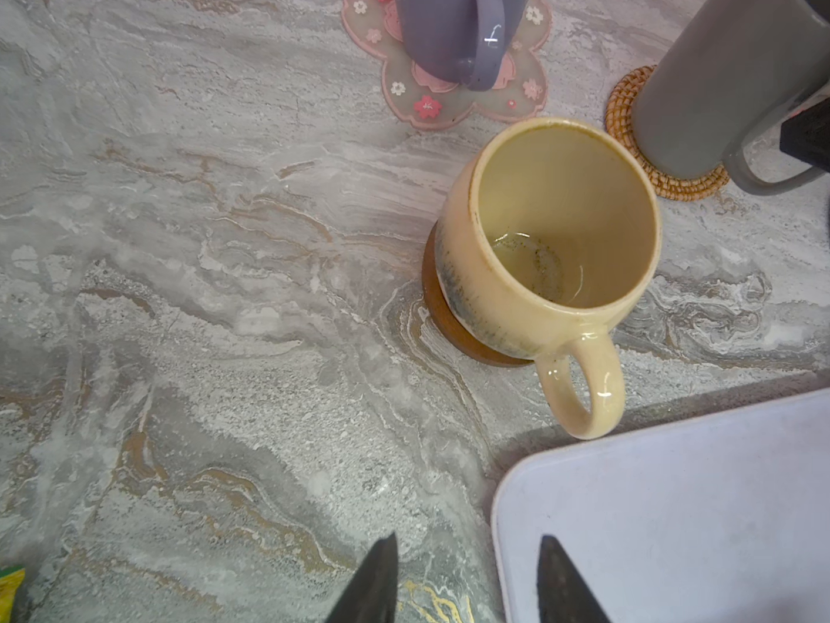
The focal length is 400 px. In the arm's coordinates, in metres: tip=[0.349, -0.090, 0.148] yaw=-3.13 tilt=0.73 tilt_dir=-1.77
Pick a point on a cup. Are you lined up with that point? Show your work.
Cup: at (458, 20)
Where the gripper would land if lowered straight down: (425, 487)
Offset right in the image ≈ 0.008 m
Offset up in the image ≈ 0.240 m
Image right, in the arm's axes = (cos(yaw), sin(yaw)) = (cos(-3.13), sin(-3.13)) = (-1.000, -0.012)
Image up, in the arm's axes = (-sin(yaw), cos(yaw)) = (0.012, -1.000)
Move = offset right × image right + offset up × image up = 0.008 × (-1.000, -0.012) + 0.240 × (0.012, -1.000) = (-0.005, -0.240) m
Target = tip + move = (0.349, -0.090) + (-0.005, -0.240) = (0.344, -0.330) m
Distance to move = √((-0.005)² + (-0.240)²) = 0.240 m
Lined up (within 0.02 m)? 0.240 ≥ 0.02, so no
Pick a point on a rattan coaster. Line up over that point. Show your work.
Rattan coaster: at (681, 189)
Where the gripper would land if lowered straight down: (425, 487)
Offset right in the image ≈ 0.183 m
Offset up in the image ≈ 0.191 m
Image right, in the arm's axes = (cos(yaw), sin(yaw)) = (cos(-3.13), sin(-3.13)) = (-1.000, -0.012)
Image up, in the arm's axes = (-sin(yaw), cos(yaw)) = (0.012, -1.000)
Move = offset right × image right + offset up × image up = 0.183 × (-1.000, -0.012) + 0.191 × (0.012, -1.000) = (-0.181, -0.193) m
Target = tip + move = (0.349, -0.090) + (-0.181, -0.193) = (0.168, -0.283) m
Distance to move = √((-0.181)² + (-0.193)²) = 0.265 m
Lined up already (within 0.02 m)? 0.265 ≥ 0.02, so no
